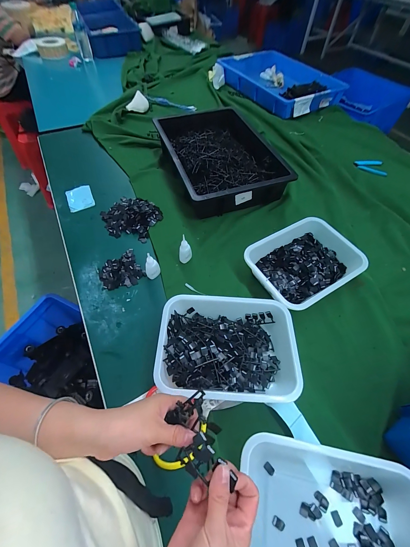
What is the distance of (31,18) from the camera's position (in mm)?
1418

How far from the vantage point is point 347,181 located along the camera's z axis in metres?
0.765

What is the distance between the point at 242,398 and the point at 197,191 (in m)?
0.546

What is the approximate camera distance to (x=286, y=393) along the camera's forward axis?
379 millimetres

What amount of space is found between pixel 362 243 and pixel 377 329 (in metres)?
0.246

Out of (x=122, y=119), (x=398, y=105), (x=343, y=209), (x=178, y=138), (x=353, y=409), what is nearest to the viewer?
(x=353, y=409)

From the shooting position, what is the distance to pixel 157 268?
56.5cm

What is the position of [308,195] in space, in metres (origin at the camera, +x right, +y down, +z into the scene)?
(0.316, -0.236, 0.714)

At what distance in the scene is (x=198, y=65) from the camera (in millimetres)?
1190

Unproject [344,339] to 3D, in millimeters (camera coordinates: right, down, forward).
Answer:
(298, 142, 502)

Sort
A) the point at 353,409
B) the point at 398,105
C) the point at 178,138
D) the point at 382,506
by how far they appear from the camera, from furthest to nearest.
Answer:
the point at 398,105 → the point at 178,138 → the point at 353,409 → the point at 382,506

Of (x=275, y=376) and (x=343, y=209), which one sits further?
(x=343, y=209)

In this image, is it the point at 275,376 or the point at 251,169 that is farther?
the point at 251,169

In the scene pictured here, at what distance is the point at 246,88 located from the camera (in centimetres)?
101.6

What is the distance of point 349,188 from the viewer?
745 mm

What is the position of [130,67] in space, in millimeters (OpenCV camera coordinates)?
(-373, -1036, 1177)

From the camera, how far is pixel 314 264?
562 millimetres

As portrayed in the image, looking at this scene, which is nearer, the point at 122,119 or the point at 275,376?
the point at 275,376

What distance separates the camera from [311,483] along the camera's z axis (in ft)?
1.206

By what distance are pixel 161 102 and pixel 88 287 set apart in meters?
0.913

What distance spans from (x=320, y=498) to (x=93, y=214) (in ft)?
2.641

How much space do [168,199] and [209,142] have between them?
22.5 cm

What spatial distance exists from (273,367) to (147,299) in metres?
0.307
